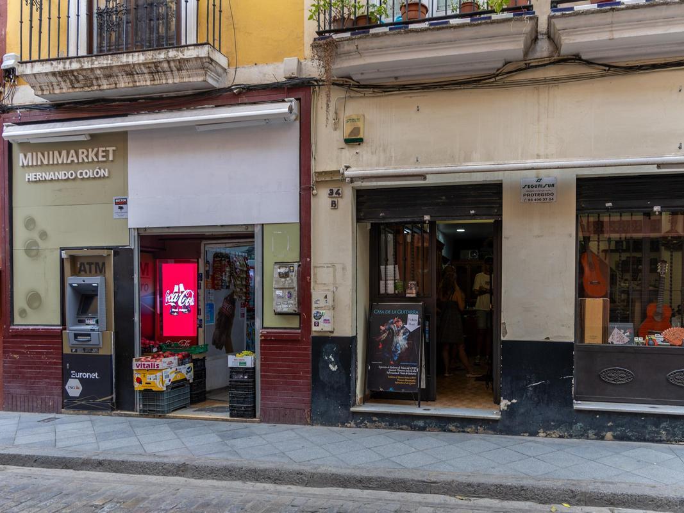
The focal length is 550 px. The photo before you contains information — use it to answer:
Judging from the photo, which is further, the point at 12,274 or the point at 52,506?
the point at 12,274

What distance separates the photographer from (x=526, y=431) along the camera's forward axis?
6.49 meters

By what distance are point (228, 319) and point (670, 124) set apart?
691cm

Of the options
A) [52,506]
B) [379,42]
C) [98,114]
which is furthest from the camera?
[98,114]

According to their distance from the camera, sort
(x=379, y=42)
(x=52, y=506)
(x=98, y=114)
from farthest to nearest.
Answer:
(x=98, y=114) > (x=379, y=42) > (x=52, y=506)

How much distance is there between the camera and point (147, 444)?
6.33m

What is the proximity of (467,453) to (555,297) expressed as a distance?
2.05 meters

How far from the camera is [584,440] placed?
6.29 m

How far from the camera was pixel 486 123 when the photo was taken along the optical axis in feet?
21.8

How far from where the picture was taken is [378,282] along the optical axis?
768 centimetres

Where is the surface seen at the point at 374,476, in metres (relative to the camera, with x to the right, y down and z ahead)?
(0.30, 2.08, 5.26)

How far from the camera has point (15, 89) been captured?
8.11m

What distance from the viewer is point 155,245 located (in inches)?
337

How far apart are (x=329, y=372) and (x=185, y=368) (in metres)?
2.29

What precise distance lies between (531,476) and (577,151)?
3606mm

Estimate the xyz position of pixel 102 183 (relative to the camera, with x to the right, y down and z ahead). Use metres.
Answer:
(-3.41, -1.05, 7.85)

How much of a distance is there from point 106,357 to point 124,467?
233 centimetres

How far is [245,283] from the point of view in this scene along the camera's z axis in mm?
9615

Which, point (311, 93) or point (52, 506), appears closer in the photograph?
point (52, 506)

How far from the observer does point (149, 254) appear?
8.56 meters

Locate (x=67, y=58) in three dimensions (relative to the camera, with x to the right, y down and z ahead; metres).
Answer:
(-3.67, -2.66, 7.36)

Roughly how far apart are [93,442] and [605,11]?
7463 mm
